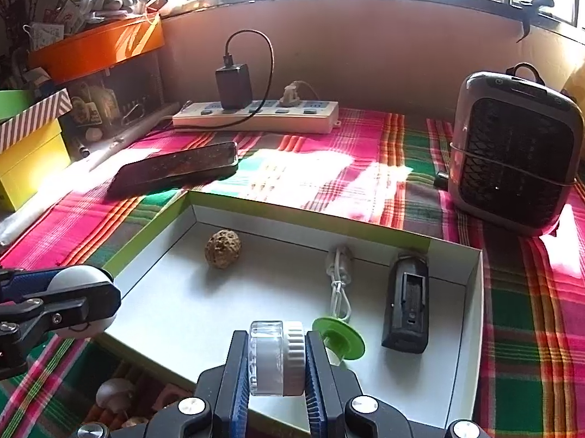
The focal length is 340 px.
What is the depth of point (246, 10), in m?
0.489
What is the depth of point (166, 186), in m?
0.364
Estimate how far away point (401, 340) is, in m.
0.179
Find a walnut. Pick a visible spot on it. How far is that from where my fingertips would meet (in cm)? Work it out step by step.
Where the fingertips would meet: pixel (274, 350), depth ~ 12.9 cm
Walnut: pixel (222, 249), depth ~ 24.1 cm
Ahead = object depth - fingertip depth = 24.1 - 12.9 = 11.2 cm
Right of the fingertips ~ -3.7 cm
Down from the fingertips ~ -4.3 cm
Distance = sqrt(ahead**2 + right**2 + down**2) = sqrt(11.2**2 + (-3.7)**2 + (-4.3)**2) = 12.6 cm
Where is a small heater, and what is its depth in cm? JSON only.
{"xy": [518, 133], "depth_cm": 19.6}
